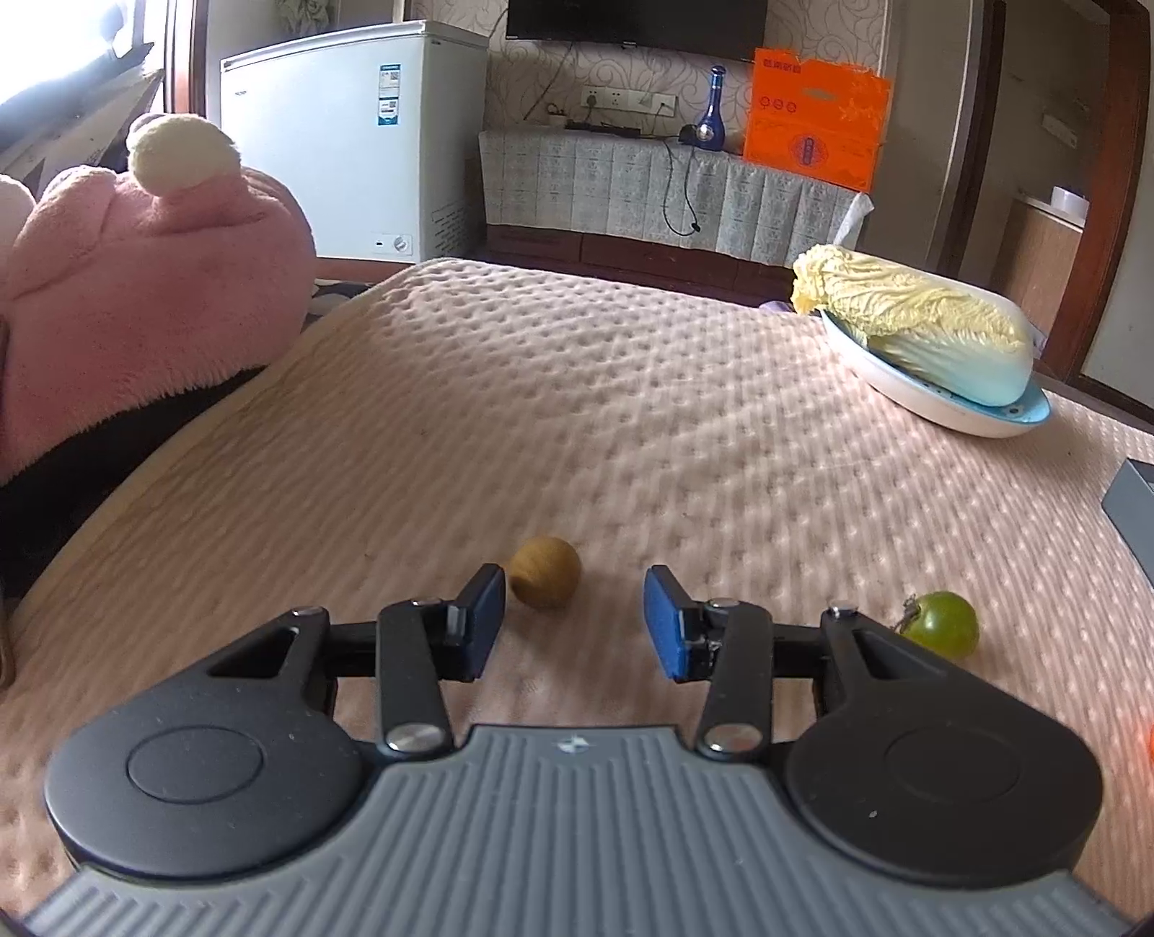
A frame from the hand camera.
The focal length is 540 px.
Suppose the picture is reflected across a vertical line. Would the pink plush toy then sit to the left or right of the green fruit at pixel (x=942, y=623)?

Right.

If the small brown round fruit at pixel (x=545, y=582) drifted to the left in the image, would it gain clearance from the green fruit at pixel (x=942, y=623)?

Yes.

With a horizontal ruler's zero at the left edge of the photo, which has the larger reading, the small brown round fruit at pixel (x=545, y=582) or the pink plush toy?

The small brown round fruit.

